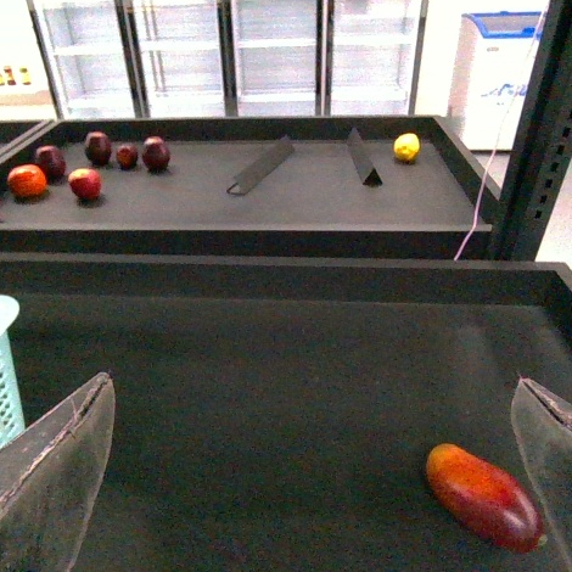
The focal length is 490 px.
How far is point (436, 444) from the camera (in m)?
0.57
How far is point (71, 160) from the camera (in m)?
1.42
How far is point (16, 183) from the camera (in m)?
1.16
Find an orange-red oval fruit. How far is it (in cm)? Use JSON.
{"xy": [482, 494], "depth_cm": 46.7}
